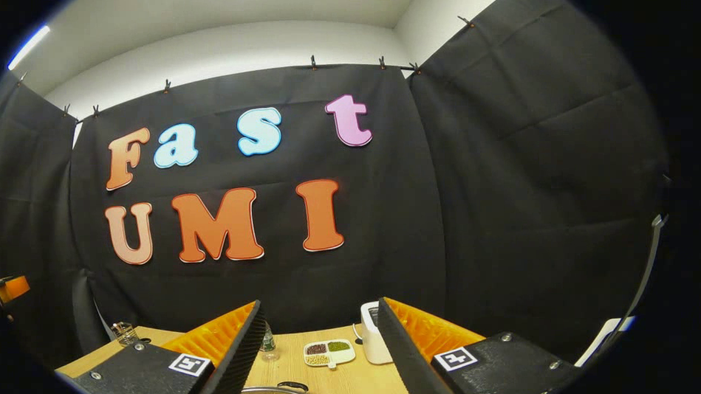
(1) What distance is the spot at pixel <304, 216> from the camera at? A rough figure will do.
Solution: 89 centimeters.
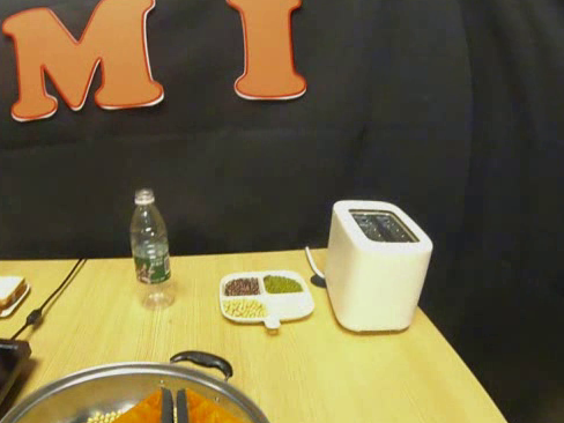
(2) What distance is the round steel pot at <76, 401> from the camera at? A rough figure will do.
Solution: 30 centimeters.
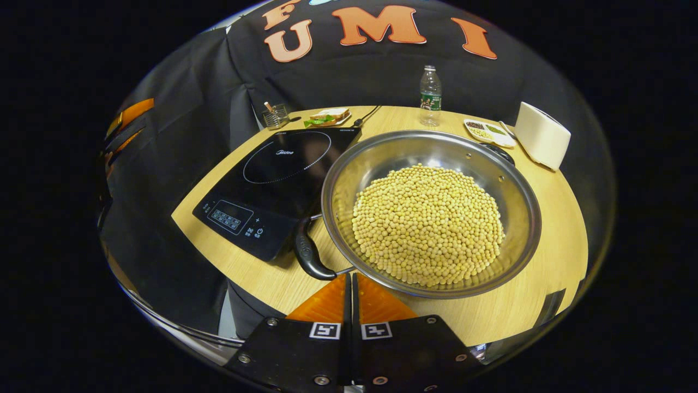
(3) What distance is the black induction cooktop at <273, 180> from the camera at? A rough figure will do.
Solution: 27 centimeters.
